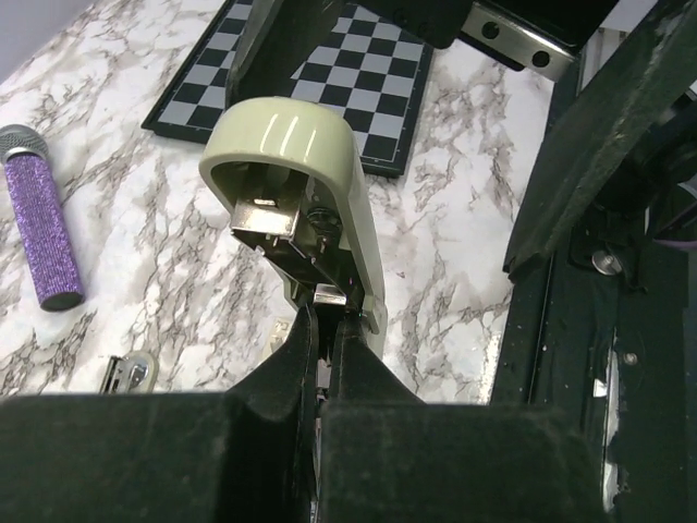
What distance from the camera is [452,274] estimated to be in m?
0.429

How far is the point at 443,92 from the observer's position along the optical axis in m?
0.559

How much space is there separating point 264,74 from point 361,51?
517 millimetres

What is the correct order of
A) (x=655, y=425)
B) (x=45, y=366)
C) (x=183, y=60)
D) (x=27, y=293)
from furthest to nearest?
(x=183, y=60) → (x=27, y=293) → (x=45, y=366) → (x=655, y=425)

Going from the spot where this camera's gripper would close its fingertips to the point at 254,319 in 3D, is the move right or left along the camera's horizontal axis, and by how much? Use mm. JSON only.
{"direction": "left", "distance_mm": 86}

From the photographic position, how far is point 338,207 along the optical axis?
8.6 cm

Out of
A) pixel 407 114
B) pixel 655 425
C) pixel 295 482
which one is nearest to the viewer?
pixel 295 482

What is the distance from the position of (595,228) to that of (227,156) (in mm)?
464

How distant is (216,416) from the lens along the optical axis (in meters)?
0.035

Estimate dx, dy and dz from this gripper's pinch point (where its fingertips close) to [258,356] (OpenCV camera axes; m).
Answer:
(-0.078, 0.063, 0.239)

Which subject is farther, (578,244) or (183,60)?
(183,60)

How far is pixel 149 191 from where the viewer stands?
1.580 ft

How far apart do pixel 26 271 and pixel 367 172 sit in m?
0.374

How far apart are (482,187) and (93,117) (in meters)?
0.495

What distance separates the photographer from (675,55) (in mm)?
91

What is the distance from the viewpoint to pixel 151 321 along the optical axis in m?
0.406

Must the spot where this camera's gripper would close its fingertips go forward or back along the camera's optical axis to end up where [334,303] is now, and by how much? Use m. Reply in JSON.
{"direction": "back", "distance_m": 0.020}

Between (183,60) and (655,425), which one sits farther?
(183,60)

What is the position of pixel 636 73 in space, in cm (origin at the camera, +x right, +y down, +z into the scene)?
(6.5, -4.4, 9.7)

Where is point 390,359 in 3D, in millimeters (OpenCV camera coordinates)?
(35, 84, 388)

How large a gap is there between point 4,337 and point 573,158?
49.1cm

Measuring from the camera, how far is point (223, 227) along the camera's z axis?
458 millimetres

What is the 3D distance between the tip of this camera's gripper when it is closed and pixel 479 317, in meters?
0.289

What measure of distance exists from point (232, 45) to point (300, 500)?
628 mm

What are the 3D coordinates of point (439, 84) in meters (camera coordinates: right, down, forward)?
(0.117, -0.243, 0.566)

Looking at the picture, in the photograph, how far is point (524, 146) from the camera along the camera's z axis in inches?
20.16

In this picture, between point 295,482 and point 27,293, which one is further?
point 27,293
